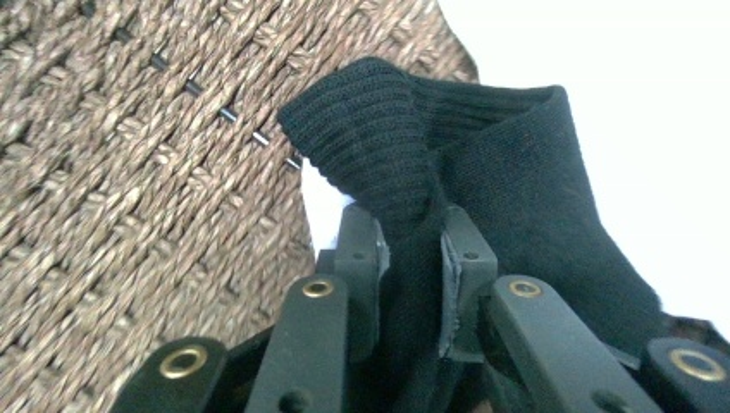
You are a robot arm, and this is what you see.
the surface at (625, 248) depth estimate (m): 0.10
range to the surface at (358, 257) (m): 0.08
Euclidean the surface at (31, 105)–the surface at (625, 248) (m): 0.17
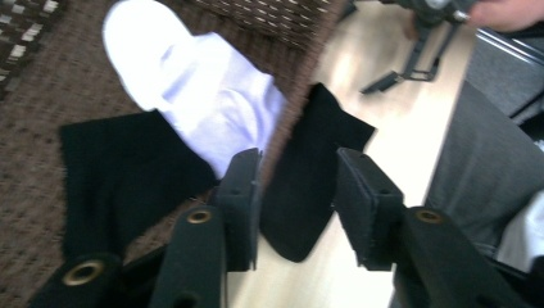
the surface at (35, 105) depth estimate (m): 0.26
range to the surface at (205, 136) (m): 0.26
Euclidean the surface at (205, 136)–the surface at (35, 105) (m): 0.16
